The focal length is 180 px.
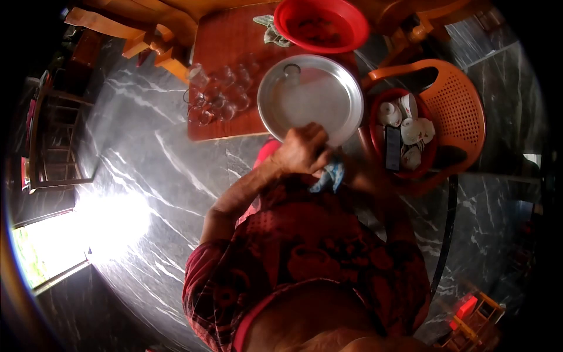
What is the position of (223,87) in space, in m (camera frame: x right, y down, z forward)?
(-0.186, -0.289, 0.514)

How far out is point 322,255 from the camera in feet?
0.761

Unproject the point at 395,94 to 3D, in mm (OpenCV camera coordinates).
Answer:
(460, -327, 563)

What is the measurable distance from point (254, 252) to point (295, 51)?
60.7 cm

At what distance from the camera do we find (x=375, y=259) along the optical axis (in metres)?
0.230

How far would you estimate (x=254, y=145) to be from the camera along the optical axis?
102.6 cm

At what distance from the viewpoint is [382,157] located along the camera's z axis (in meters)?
0.563

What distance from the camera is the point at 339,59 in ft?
1.651

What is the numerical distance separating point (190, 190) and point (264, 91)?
0.794m

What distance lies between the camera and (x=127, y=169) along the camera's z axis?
1074mm

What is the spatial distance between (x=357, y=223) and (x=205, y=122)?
0.511 metres

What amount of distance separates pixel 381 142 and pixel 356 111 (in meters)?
0.179

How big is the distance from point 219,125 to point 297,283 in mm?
494

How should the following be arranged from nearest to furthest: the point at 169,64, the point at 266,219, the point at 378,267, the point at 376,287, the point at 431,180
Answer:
1. the point at 376,287
2. the point at 378,267
3. the point at 266,219
4. the point at 431,180
5. the point at 169,64

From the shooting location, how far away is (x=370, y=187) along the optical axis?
378mm

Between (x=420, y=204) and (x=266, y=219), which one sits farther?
(x=420, y=204)

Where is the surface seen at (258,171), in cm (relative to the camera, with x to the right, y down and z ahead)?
(-4.5, -0.9, 35.9)

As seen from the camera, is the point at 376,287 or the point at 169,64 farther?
the point at 169,64

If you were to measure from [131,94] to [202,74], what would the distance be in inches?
49.58

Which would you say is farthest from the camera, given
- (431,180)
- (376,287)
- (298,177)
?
(431,180)

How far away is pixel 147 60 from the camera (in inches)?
39.66

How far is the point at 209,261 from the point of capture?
0.236m
